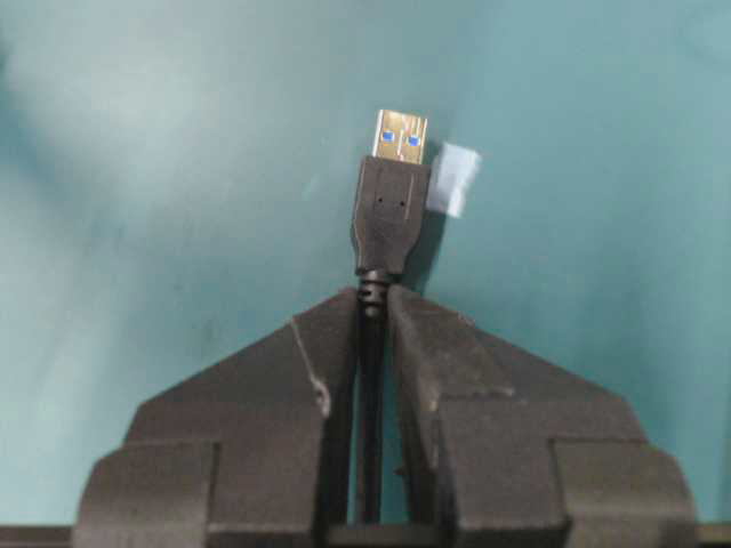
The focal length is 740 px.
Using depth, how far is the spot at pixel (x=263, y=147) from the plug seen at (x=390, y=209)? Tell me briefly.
Close to 0.032 meters.
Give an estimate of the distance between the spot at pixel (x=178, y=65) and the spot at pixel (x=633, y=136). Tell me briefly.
Estimated: 0.104 meters.
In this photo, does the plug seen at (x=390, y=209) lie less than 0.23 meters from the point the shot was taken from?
yes
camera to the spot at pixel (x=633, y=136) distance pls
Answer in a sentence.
It's 0.164 meters away.
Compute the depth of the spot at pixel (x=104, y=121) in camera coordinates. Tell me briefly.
Approximately 0.169 meters.
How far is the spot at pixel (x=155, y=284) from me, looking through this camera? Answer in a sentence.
I'd estimate 0.158 meters.
